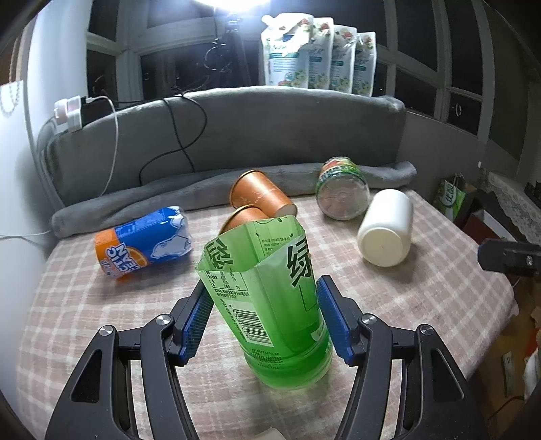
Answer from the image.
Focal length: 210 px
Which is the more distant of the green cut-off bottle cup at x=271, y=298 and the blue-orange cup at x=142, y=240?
the blue-orange cup
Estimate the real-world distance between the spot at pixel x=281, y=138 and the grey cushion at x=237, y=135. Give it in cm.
8.2 cm
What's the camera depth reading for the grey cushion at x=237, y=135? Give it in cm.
33.6 cm
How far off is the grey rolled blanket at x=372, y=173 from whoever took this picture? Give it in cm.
37.7 cm
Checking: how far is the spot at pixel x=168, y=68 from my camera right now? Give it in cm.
75.6 cm
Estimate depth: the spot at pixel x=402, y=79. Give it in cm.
96.7 cm
